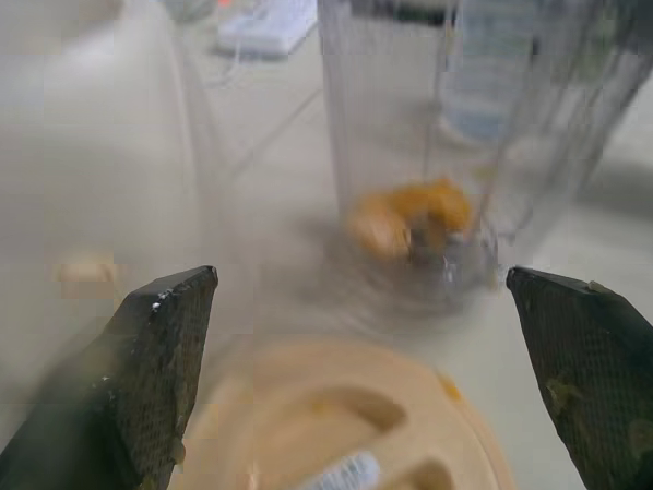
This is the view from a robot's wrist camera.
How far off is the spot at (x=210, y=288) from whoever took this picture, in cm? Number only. 9.8
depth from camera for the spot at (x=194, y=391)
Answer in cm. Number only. 8.3
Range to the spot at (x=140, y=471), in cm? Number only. 6.1
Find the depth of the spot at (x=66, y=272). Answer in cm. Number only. 14.2
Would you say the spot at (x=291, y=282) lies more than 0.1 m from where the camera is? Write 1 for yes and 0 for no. 1
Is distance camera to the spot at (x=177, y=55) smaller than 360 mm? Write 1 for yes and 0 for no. 1
